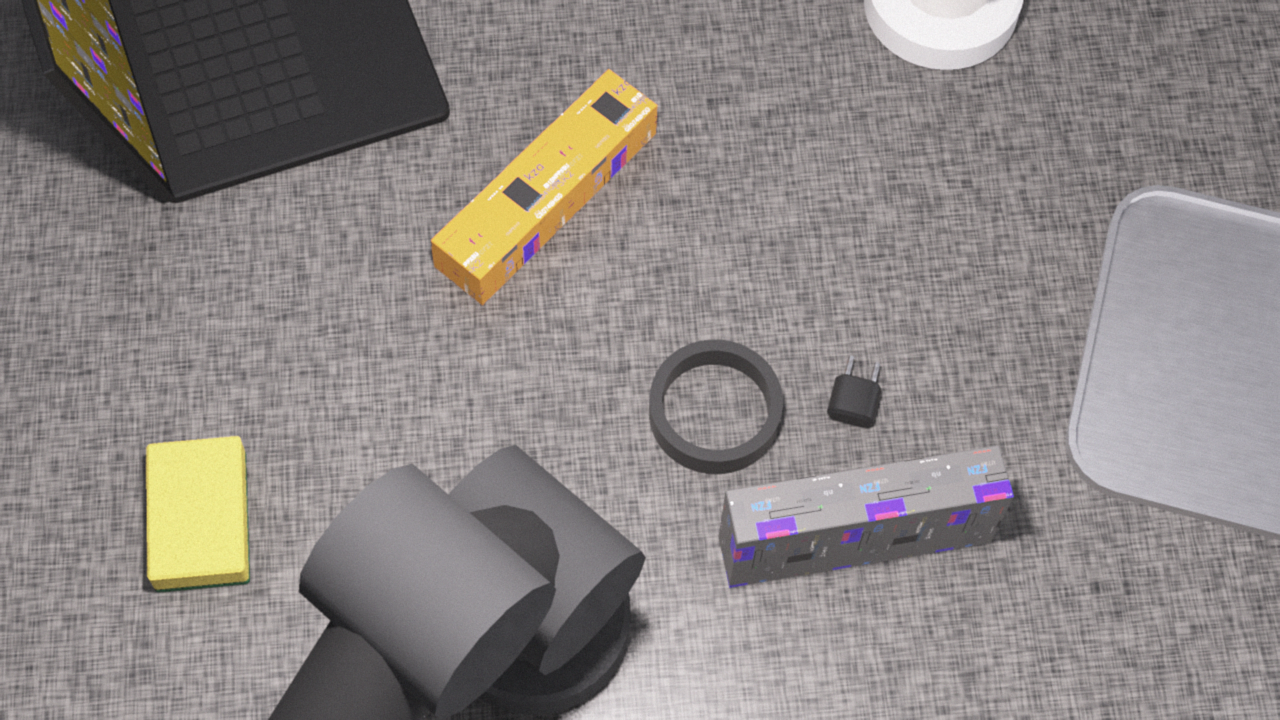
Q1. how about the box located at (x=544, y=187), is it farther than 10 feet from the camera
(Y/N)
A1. N

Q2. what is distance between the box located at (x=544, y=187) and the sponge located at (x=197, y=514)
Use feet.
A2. Close to 1.1 feet.

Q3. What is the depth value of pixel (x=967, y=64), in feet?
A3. 5.3 feet from the camera.

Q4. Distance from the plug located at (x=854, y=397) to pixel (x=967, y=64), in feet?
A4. 1.0 feet

